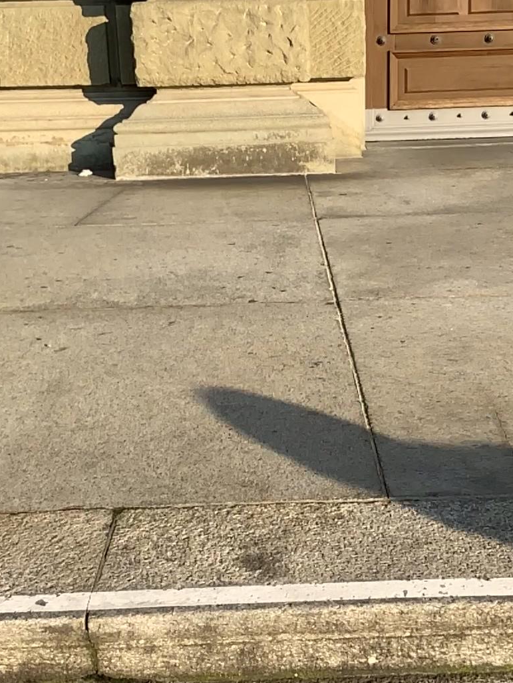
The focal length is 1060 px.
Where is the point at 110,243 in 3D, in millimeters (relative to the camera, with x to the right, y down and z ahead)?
(-553, -370, 4033)

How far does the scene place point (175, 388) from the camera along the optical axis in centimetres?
249

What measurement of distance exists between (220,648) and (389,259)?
227 centimetres

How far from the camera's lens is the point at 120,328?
2.97 metres

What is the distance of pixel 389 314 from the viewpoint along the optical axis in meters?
3.03

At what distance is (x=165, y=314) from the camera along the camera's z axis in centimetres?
310

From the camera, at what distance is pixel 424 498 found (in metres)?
1.88

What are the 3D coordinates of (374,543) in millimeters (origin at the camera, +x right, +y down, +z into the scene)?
(192, 326, 1716)

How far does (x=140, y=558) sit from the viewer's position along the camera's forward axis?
170cm

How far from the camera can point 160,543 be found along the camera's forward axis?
5.73 feet

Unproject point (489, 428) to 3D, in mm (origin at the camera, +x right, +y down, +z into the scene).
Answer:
(483, 181, 2187)

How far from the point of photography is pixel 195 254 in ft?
12.5

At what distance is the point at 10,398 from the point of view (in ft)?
8.10
